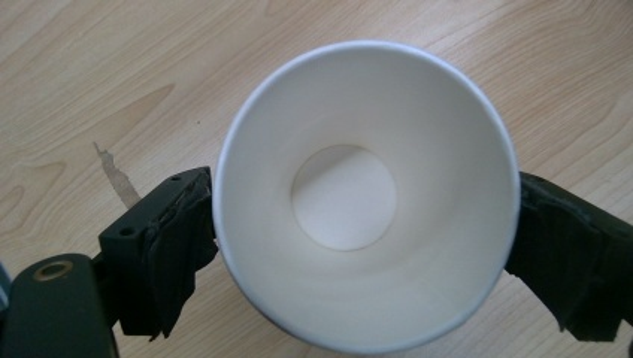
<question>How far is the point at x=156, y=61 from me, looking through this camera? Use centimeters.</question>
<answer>About 17.8 cm.</answer>
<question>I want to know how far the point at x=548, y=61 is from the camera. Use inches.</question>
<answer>Depth: 6.8 in.</answer>
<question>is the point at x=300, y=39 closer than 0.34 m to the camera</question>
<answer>Yes</answer>
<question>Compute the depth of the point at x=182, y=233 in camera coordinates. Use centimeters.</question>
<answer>The point at x=182, y=233 sits about 7.5 cm away.</answer>
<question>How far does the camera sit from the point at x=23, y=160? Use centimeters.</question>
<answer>17.4 cm from the camera.</answer>
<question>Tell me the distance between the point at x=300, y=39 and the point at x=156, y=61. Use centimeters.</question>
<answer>My estimate is 8.1 cm.</answer>
